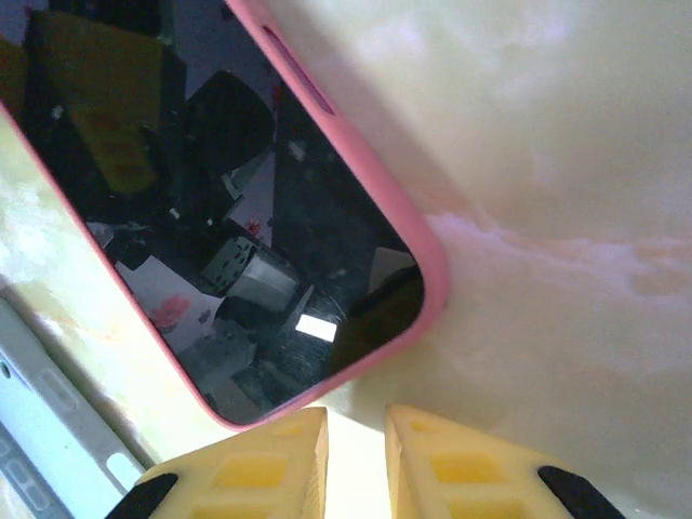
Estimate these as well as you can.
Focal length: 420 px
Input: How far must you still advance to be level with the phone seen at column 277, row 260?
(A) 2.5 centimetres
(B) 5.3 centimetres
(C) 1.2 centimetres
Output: C
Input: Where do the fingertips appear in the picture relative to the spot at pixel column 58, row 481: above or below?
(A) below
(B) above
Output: B
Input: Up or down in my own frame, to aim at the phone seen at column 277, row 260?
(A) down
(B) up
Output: B
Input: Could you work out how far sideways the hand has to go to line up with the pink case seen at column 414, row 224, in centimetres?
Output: right 1.0 centimetres
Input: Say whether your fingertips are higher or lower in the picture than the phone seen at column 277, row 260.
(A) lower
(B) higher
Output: A
